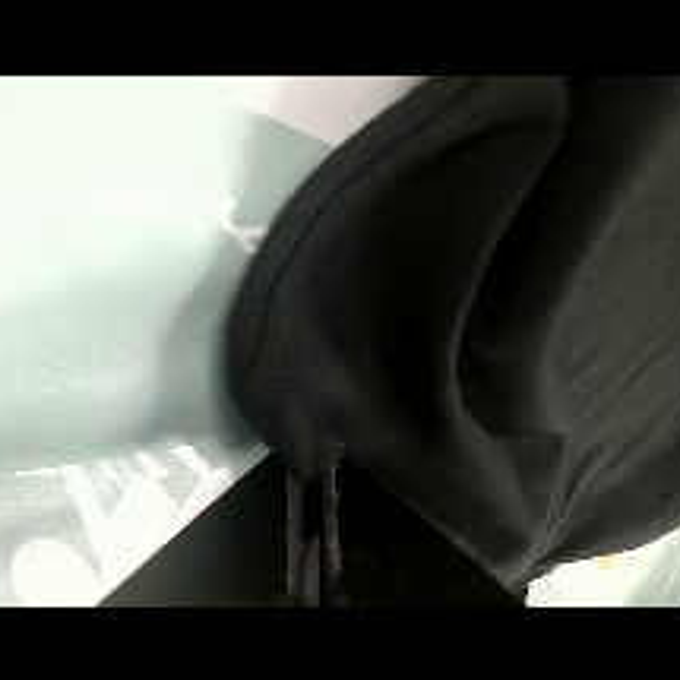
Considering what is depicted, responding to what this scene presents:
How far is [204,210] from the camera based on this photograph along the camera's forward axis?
127 mm

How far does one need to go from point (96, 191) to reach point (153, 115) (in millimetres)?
14

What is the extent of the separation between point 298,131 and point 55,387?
2.38 inches

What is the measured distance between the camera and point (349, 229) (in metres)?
0.145

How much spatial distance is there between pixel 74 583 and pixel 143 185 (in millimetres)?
85

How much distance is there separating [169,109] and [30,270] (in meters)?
0.032

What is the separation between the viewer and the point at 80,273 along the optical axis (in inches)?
4.71

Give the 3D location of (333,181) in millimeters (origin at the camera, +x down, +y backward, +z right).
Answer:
(-29, -139, -1)

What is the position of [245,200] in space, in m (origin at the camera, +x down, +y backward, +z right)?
(-0.024, -0.131, -0.016)

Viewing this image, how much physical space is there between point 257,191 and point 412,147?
32 millimetres

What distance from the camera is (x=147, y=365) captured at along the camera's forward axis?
0.449ft

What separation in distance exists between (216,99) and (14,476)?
0.073m

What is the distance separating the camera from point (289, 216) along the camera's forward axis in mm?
138

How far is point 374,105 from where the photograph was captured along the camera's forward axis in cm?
13.9

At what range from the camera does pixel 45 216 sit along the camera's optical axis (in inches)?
4.40

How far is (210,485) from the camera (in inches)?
6.48

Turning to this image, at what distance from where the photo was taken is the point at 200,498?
0.542 ft

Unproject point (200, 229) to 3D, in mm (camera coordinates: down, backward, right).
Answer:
(-19, -129, -24)
